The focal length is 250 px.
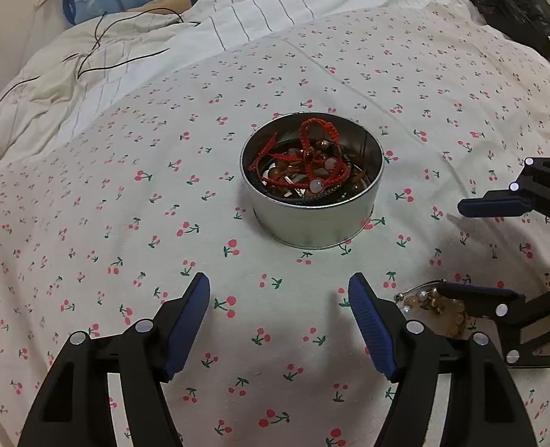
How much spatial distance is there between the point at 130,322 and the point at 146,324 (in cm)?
11.9

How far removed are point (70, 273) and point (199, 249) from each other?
0.155 m

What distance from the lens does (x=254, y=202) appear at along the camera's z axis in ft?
0.542

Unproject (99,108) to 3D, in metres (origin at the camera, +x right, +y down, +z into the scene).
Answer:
(-0.353, -0.226, 0.363)

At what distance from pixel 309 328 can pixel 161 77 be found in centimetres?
45.5

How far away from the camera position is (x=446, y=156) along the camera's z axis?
0.177 meters

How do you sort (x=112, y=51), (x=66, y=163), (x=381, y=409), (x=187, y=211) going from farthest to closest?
(x=112, y=51) → (x=66, y=163) → (x=187, y=211) → (x=381, y=409)

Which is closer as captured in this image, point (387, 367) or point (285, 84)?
point (387, 367)

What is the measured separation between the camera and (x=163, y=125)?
0.874 feet

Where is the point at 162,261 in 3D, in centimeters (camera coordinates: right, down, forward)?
(-8.8, 3.0, 17.9)

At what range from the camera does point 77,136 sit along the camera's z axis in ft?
1.105

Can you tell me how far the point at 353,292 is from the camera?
4.56 inches

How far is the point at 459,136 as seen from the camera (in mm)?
183

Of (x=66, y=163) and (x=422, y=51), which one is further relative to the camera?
(x=66, y=163)

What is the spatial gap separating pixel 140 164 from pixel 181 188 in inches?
2.69

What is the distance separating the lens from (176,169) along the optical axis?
0.227 m

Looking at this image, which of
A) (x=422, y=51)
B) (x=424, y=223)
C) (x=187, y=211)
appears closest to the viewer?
(x=424, y=223)

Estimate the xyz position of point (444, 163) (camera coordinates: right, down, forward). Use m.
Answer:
(0.148, -0.051, 0.175)

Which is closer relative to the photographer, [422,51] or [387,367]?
[387,367]

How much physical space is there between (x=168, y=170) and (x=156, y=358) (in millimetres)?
202

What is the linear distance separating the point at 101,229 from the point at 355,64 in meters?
0.364

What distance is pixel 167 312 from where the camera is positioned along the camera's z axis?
8.7 centimetres

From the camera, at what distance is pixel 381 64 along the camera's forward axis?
26.3 cm
